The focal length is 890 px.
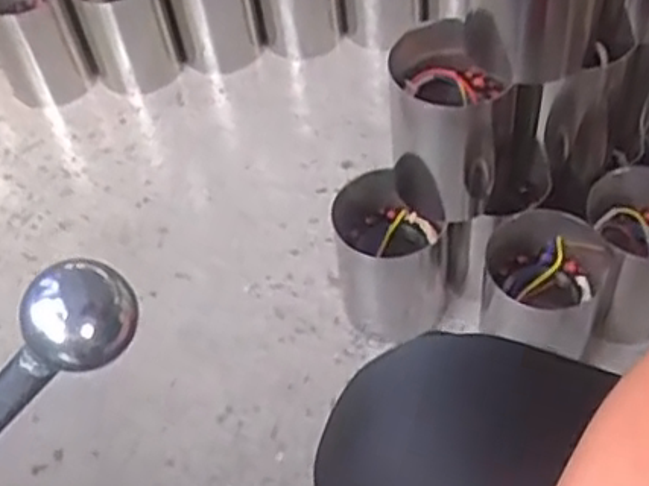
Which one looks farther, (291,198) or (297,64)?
(297,64)

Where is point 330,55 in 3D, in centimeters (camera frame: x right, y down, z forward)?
(1.1, -27.7, 131.9)

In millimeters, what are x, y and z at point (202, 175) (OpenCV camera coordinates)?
(-163, -92, 1227)

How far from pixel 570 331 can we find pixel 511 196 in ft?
0.552

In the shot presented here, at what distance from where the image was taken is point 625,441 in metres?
0.324

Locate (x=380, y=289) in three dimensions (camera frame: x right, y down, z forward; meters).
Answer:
(0.065, 0.053, 1.010)

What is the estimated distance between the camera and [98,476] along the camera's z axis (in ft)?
3.079

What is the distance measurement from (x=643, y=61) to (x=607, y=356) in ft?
1.107

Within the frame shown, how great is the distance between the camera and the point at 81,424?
3.156 feet

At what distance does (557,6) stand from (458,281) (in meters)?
0.333

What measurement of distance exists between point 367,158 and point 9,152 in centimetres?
48.9

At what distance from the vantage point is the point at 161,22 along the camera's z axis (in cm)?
125.9

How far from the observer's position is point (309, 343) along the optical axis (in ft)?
3.319

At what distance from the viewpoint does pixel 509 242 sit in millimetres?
916

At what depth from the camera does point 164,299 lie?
41.60 inches

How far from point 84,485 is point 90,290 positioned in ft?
2.495

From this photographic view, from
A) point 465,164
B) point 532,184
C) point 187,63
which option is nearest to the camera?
point 465,164

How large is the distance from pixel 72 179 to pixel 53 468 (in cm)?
42.1

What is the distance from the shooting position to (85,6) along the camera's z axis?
47.52 inches

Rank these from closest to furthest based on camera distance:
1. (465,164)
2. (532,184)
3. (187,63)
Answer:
(465,164) → (532,184) → (187,63)

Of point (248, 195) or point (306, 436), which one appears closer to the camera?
point (306, 436)

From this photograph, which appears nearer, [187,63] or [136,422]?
[136,422]

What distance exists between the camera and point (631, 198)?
3.076 ft
